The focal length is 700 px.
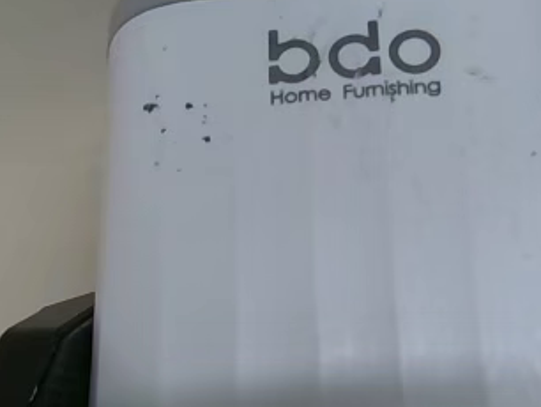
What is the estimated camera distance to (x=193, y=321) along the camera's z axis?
68 mm

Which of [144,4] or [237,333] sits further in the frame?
[144,4]

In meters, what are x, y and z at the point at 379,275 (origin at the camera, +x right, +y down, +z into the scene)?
(0.011, 0.007, 0.068)

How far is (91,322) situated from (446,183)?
44 mm

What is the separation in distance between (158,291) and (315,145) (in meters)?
0.02

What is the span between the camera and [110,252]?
0.251ft

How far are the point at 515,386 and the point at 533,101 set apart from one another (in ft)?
0.10

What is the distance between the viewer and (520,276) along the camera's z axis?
0.221ft

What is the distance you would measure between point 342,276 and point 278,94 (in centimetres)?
2.2

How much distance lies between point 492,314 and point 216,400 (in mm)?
28

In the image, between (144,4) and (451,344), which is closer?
(451,344)

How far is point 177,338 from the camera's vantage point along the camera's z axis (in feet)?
0.22

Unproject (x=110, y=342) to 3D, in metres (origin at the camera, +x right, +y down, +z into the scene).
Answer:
(-0.017, 0.014, 0.071)

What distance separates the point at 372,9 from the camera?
80mm

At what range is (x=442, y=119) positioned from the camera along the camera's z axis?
7.5cm

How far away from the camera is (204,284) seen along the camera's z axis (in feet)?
0.23

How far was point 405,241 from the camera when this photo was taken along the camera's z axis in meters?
0.07

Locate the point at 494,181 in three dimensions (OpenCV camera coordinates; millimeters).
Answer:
(23, -2, 72)

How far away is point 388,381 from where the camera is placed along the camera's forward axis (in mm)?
64

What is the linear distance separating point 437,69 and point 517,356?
3.2cm
